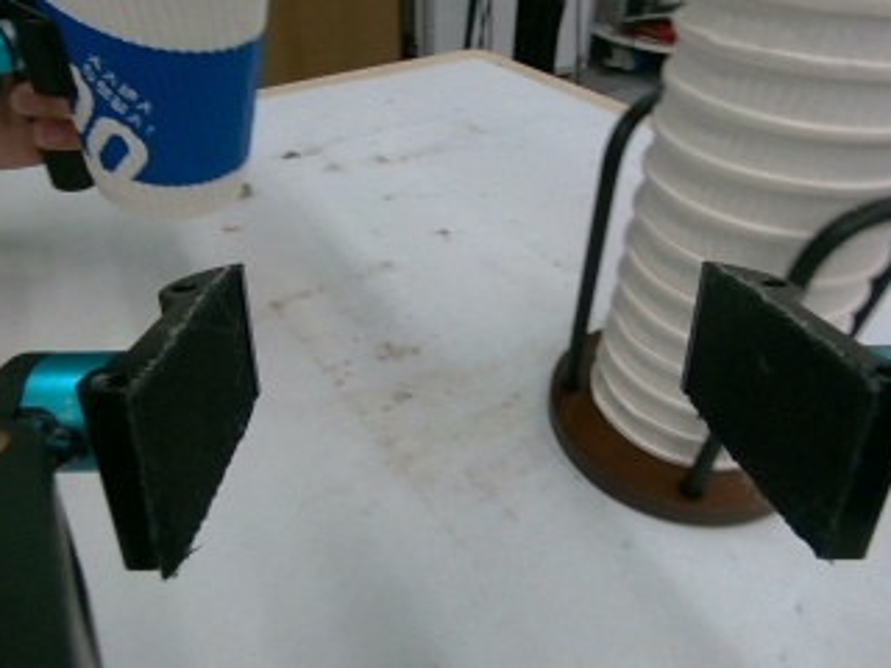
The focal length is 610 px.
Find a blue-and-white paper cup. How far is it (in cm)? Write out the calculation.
Location: (162, 57)
Edge pixels: (73, 108), (251, 108)
Size in the image = 251 − 73 = 178 px
Actual size ≈ 5.7 cm
Distance from the camera = focal length × actual size ÷ size in the image = 610 × 5.7 ÷ 178 = 19.5 cm
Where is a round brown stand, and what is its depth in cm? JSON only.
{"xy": [639, 480], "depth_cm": 22.3}
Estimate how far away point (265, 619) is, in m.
0.195
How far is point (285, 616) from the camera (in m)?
0.196
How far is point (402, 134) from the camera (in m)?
0.506
